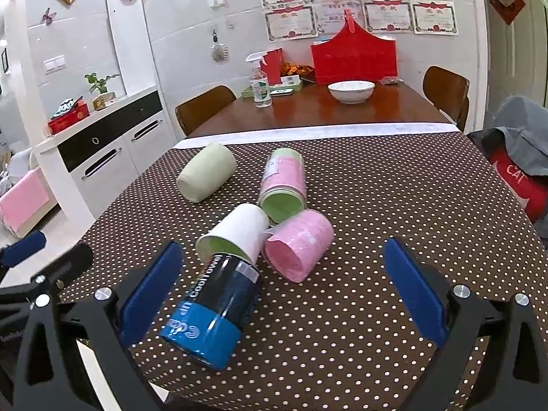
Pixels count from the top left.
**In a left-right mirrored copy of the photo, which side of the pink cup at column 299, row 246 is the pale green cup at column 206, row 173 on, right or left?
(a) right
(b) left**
a

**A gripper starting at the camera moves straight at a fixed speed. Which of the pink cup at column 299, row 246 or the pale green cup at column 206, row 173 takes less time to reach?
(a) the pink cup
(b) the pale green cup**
a

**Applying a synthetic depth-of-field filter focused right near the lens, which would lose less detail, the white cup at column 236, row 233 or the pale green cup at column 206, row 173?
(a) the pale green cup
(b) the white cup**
b

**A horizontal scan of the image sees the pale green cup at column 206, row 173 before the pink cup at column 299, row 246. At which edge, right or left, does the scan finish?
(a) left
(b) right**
b

